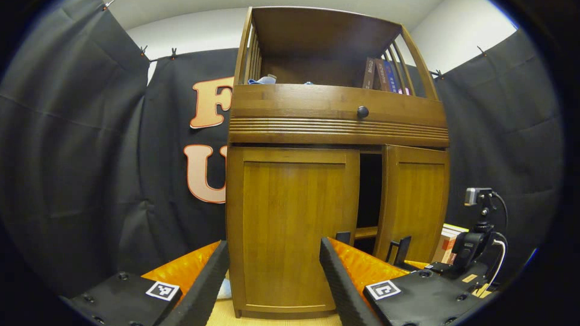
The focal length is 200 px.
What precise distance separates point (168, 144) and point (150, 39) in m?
1.08

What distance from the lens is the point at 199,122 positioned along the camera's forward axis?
0.90m

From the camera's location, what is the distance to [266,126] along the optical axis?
394 mm

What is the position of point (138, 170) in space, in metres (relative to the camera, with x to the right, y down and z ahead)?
(-0.781, 0.053, 0.777)

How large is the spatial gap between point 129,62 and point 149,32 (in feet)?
2.17

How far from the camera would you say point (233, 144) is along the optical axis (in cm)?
39.3

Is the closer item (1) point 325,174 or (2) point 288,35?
(1) point 325,174

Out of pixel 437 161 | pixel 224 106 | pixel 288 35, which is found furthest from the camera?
pixel 224 106

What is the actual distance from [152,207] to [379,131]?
108.7 centimetres

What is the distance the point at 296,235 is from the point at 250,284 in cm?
19.7

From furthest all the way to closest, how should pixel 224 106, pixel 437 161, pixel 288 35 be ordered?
pixel 224 106 > pixel 288 35 > pixel 437 161

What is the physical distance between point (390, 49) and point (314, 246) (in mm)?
899

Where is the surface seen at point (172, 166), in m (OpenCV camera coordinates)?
(-0.634, 0.025, 0.906)

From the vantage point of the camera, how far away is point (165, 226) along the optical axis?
0.87m

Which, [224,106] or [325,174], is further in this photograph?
[224,106]

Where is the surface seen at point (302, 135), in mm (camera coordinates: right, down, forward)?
(27, -65, 395)

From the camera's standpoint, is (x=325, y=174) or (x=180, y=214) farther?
(x=180, y=214)

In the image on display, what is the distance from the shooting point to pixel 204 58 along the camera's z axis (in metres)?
0.96

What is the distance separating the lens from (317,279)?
0.39m

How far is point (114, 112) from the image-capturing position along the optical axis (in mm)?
625

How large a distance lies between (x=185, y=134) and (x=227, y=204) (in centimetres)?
72.2

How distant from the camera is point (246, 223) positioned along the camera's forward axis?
38.7 centimetres

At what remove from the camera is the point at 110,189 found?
1.967ft
